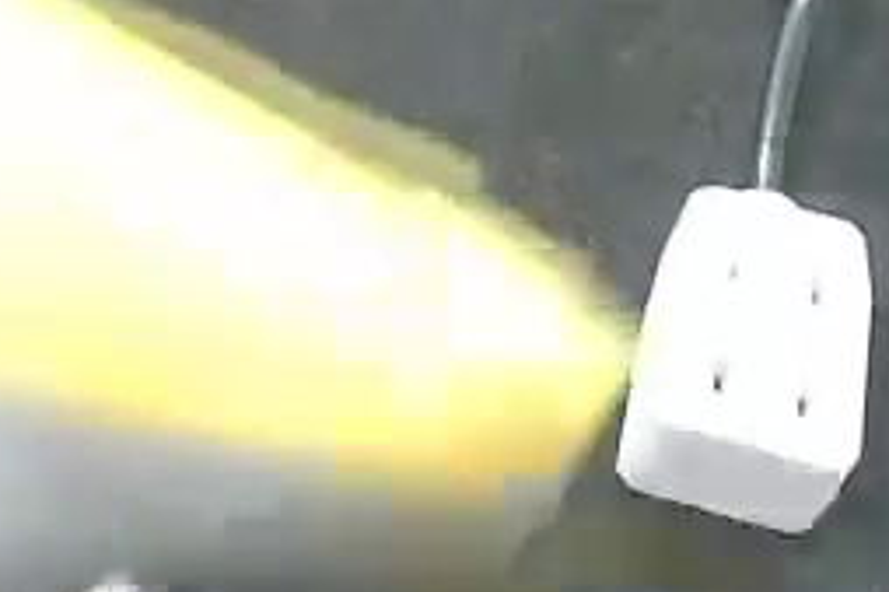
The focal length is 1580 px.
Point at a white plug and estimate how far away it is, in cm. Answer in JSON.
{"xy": [750, 383], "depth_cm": 22.4}
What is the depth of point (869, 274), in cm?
26.0
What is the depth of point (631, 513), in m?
0.233
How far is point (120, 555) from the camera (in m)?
0.088
